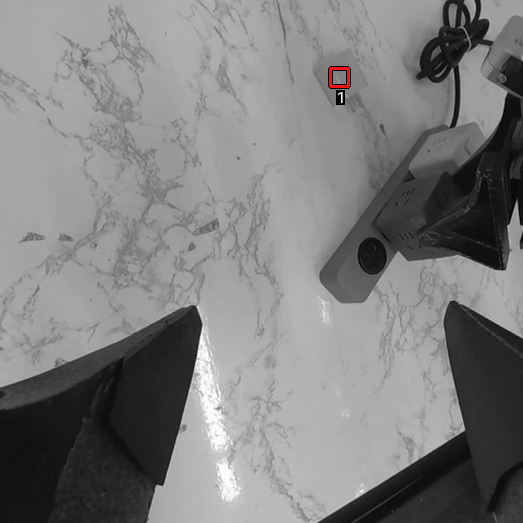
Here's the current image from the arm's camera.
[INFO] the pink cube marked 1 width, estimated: 4.3cm
